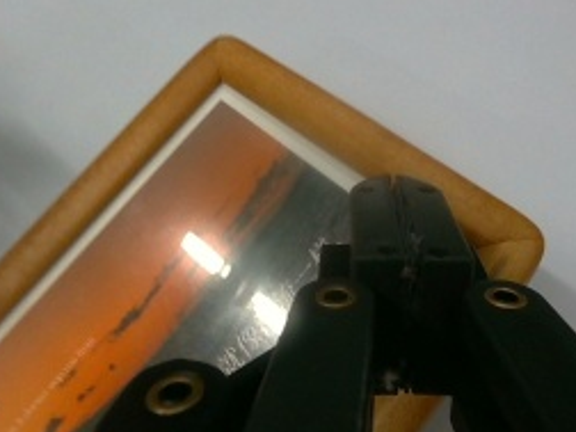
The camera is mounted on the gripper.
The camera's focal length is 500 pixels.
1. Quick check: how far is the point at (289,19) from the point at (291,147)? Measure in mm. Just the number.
145
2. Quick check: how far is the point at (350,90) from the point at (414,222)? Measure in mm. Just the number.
153
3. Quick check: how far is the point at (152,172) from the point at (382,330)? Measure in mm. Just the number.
99
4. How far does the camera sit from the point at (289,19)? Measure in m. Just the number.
0.259
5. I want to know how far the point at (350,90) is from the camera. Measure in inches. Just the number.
8.9
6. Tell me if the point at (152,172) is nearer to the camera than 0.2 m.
Yes
